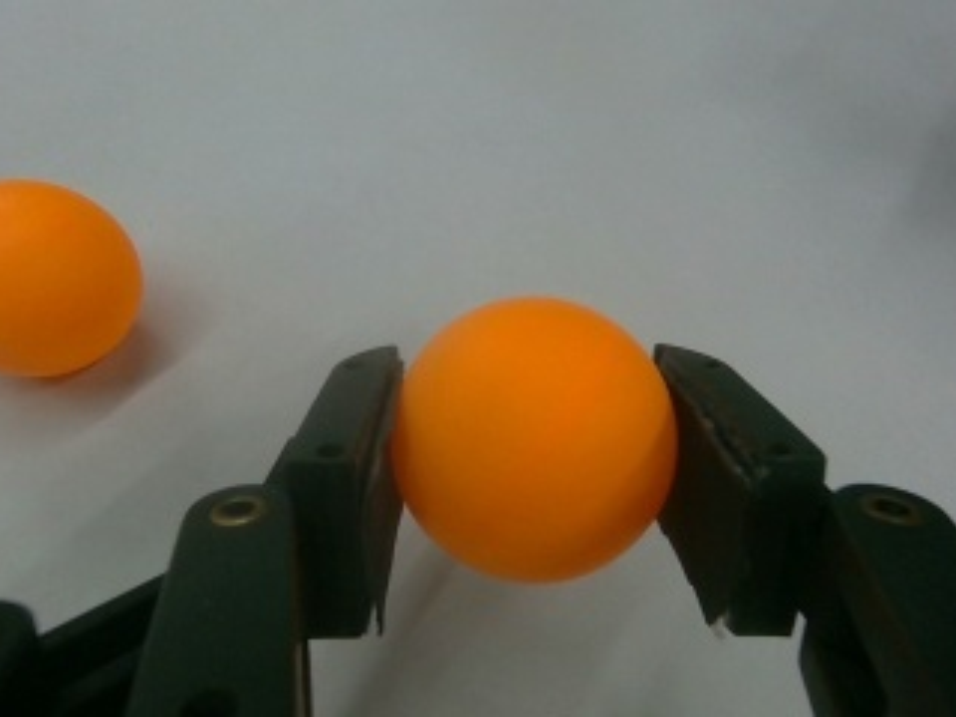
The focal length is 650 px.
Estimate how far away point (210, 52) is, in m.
0.220
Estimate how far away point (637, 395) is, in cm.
7.4
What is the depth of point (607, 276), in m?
0.190
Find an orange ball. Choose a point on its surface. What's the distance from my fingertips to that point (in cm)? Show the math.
Where the fingertips would meet: pixel (518, 401), depth ≈ 11.4 cm
Orange ball: pixel (25, 270), depth ≈ 11.9 cm
Ahead = object depth - fingertip depth = 11.9 - 11.4 = 0.5 cm
Right of the fingertips ≈ -9.1 cm
Down from the fingertips ≈ -2.4 cm
Distance = √(ahead² + right² + down²) = √(0.5² + (-9.1)² + (-2.4)²) = 9.4 cm
